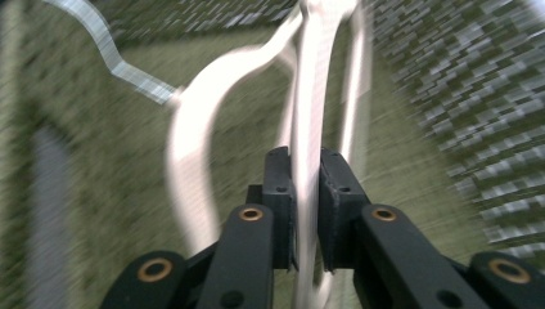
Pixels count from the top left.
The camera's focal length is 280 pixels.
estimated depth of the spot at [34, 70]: 114 mm
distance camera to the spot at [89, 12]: 206 mm
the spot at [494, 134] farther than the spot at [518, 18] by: 29 mm
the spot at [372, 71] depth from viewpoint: 270 mm
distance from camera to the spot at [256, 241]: 62 mm
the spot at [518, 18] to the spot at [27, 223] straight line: 255 mm
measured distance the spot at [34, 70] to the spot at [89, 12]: 123 mm
